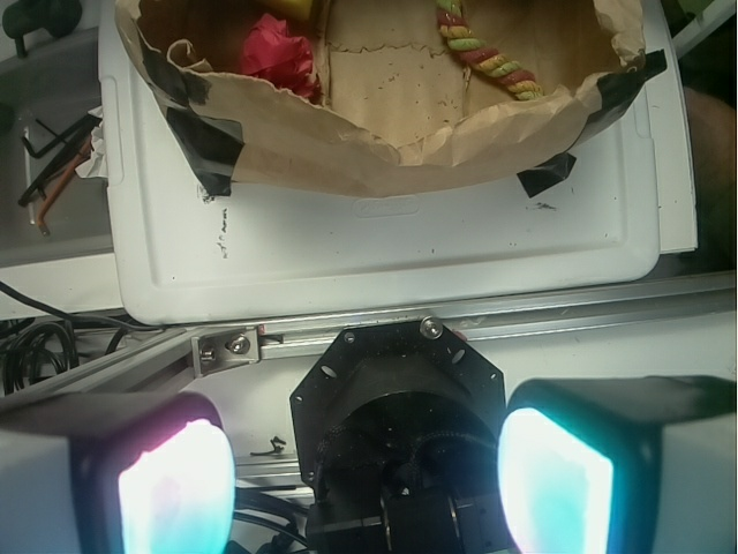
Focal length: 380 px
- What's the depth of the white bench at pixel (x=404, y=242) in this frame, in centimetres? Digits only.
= 27.2
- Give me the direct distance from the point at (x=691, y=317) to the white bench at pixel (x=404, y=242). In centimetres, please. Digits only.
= 23.5
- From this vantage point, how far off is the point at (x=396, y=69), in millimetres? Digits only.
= 254
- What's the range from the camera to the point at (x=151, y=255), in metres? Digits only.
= 0.273
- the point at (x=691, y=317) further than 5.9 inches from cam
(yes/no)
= yes
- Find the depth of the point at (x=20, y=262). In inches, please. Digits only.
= 11.3
